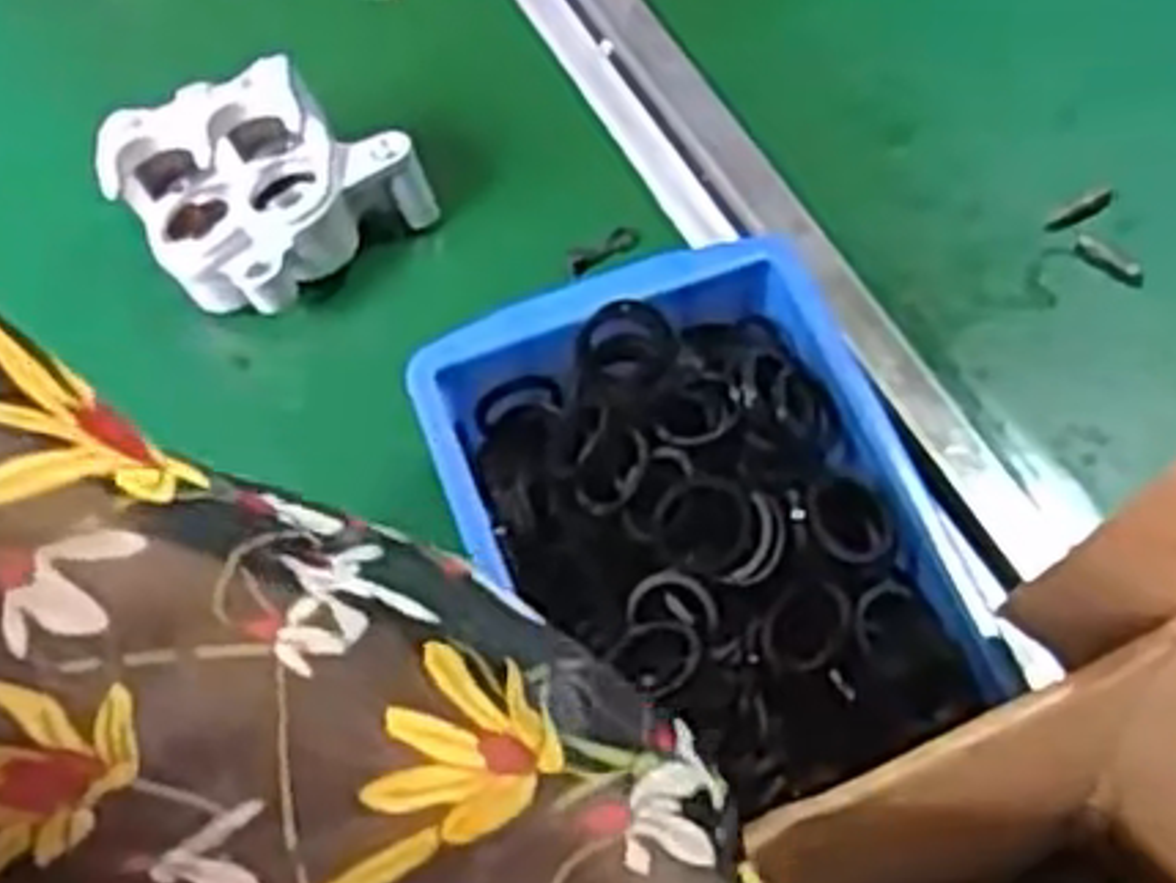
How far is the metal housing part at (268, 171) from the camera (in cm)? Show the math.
Endpoints: (160, 267), (405, 133)
Actual span ≈ 10.3 cm
Span in the image = √((405 − 160)² + (267 − 133)²) = 279 px
Focal length ≈ 1590 px
Distance = focal length × actual span ÷ span in the image = 1590 × 10.3 ÷ 279 = 58.7 cm
